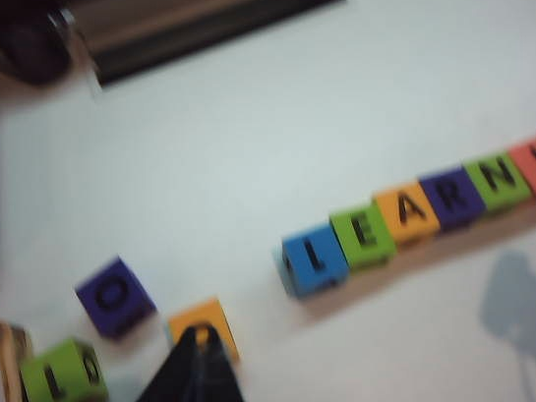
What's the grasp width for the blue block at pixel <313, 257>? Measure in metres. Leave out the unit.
0.054
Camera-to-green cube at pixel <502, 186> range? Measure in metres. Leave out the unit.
0.450
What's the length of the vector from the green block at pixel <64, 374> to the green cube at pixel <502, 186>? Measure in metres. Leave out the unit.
0.451
